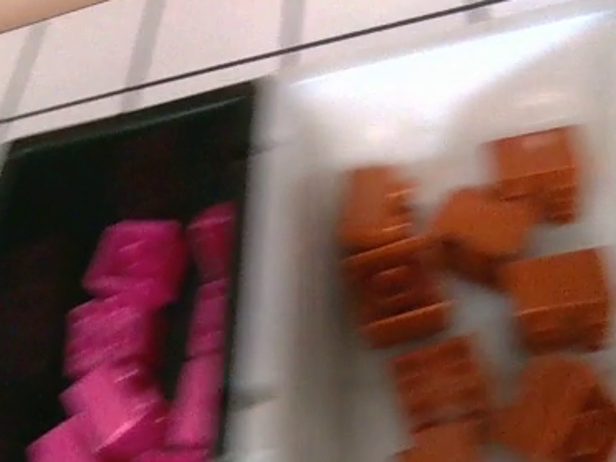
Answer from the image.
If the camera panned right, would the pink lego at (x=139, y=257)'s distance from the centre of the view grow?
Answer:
yes
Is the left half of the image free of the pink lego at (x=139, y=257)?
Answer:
no
